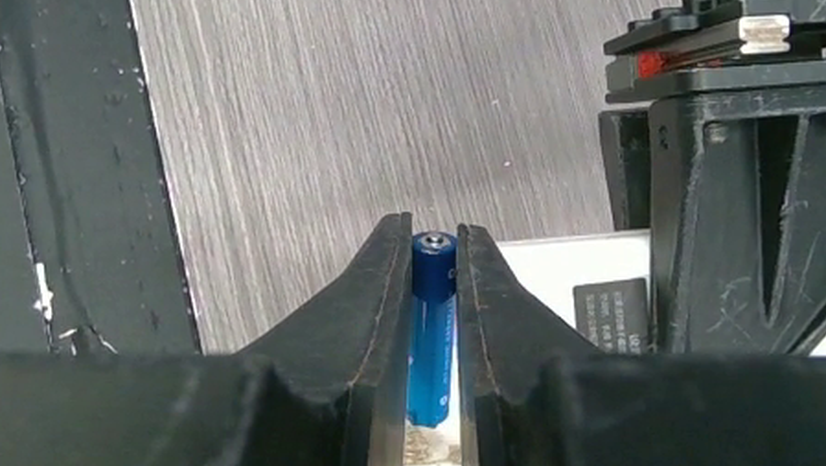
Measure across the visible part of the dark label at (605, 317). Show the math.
Physical span ≈ 1.6 cm
Opposite edges: (577, 319), (646, 315)
Apparent span = √((646 − 577)² + (319 − 315)²) = 69 px
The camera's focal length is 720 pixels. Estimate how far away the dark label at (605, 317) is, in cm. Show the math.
Depth = focal length × physical span / apparent span = 720 × 1.6 / 69 = 16.7 cm
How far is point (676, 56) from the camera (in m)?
0.16
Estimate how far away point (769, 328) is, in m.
0.15
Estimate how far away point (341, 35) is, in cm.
37.6
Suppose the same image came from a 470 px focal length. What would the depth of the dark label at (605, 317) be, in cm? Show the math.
Depth = focal length × physical span / apparent span = 470 × 1.6 / 69 = 10.9 cm
